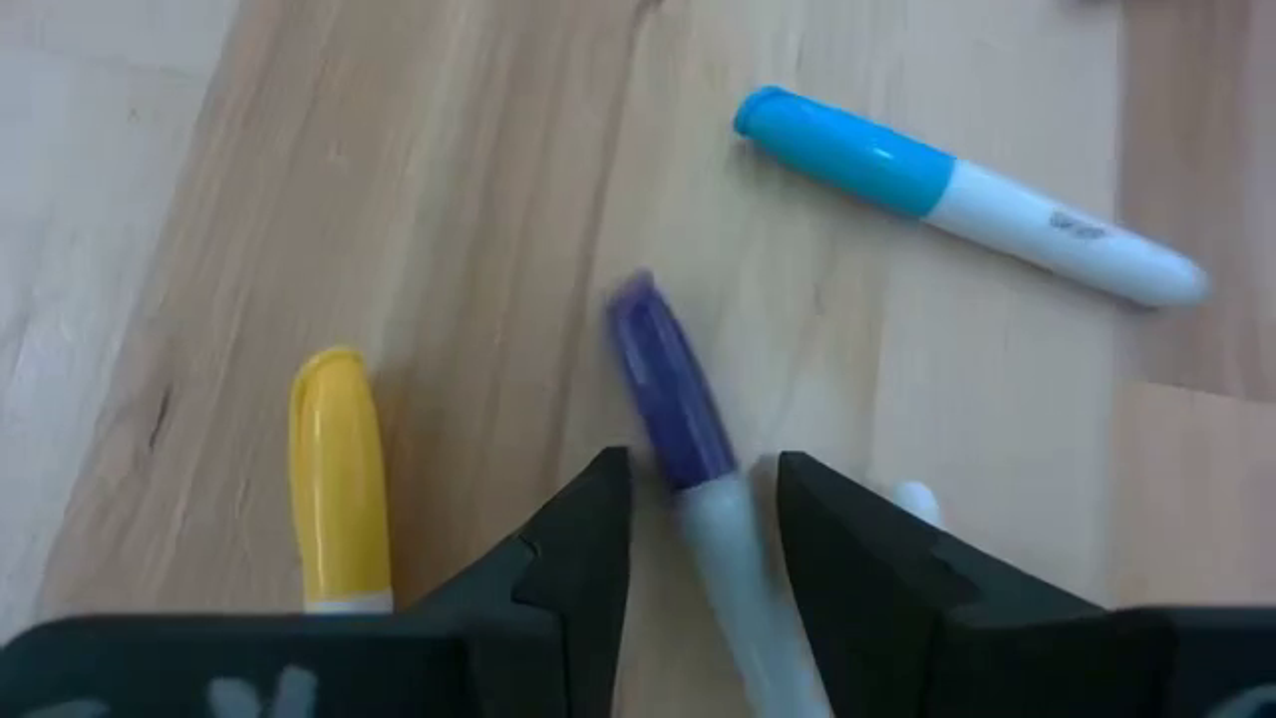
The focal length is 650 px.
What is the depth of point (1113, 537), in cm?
10.8
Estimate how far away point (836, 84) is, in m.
0.12
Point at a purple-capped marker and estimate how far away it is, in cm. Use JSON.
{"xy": [668, 407], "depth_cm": 9.9}
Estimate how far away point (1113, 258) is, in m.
0.11
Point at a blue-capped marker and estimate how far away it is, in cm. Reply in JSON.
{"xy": [938, 190], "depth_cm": 10.6}
